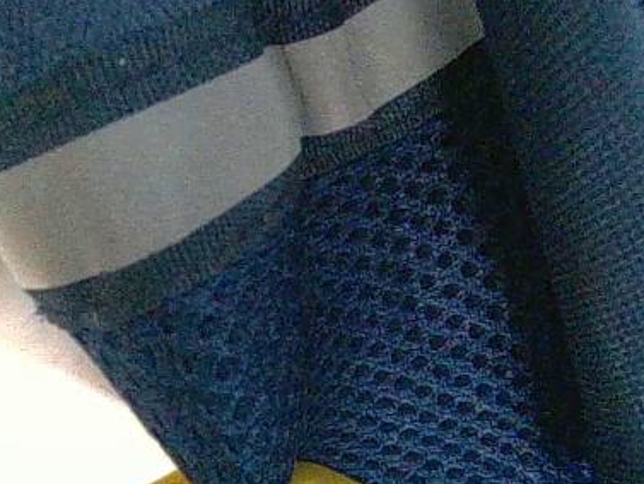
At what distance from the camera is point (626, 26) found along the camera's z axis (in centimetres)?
6.4

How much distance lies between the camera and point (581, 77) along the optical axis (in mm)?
66

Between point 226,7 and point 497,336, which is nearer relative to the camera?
point 226,7

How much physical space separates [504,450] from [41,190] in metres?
0.067

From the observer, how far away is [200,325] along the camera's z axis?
0.208 feet

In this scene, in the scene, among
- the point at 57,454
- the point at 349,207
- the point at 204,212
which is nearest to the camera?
the point at 204,212

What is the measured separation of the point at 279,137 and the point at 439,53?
22 millimetres

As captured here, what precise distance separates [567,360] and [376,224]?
0.098ft

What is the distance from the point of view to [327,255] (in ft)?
0.277

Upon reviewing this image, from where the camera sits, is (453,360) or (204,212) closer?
(204,212)

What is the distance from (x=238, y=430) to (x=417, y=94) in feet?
0.141

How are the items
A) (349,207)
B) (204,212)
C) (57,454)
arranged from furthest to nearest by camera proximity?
(57,454) → (349,207) → (204,212)

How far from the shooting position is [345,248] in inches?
3.31

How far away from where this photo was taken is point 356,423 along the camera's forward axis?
0.292 ft

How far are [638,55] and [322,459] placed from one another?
61 mm

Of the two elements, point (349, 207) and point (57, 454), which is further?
point (57, 454)

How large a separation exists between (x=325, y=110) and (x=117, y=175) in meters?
0.029

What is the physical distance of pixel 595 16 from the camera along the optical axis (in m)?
0.064

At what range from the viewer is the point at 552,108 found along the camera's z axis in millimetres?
69

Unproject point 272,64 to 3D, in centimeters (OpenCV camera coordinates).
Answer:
(-0.5, -1.9, 7.1)

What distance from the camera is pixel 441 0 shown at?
77 mm

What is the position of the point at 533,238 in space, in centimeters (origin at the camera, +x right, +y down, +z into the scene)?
(2.6, 0.0, 8.5)

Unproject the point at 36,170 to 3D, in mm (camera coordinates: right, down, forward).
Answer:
(-26, -6, 59)
